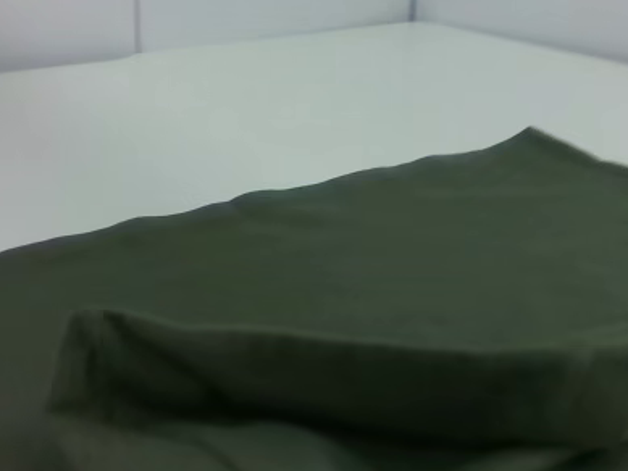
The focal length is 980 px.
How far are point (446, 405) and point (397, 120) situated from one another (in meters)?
0.47

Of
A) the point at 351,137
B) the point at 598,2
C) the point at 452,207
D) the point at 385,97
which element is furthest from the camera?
the point at 598,2

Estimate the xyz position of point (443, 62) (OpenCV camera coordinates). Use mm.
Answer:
(129, -175, 1005)

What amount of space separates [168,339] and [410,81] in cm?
60.7

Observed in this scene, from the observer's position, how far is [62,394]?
1.224ft

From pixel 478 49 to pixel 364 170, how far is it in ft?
1.48

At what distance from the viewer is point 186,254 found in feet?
1.72

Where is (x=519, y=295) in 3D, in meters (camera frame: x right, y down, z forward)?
(0.100, 0.030, 0.489)

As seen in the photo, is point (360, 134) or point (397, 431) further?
point (360, 134)

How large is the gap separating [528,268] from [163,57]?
57.2 centimetres

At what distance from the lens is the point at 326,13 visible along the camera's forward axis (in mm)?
1141

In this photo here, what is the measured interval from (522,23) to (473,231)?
0.61 metres

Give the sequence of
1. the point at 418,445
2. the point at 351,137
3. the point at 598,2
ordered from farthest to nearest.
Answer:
the point at 598,2 → the point at 351,137 → the point at 418,445

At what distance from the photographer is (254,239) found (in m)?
0.54

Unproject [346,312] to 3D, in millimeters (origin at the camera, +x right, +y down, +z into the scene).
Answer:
(15, 36, 464)

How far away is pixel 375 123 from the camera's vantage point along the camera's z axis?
78.5cm

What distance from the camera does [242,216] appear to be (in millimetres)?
579

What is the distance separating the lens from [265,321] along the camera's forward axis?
0.45 m

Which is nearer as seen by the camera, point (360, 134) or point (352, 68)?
point (360, 134)

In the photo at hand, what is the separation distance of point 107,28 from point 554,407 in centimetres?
72.8

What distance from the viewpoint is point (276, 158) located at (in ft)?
2.27

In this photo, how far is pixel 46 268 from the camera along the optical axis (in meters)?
0.50

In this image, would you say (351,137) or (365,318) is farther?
(351,137)
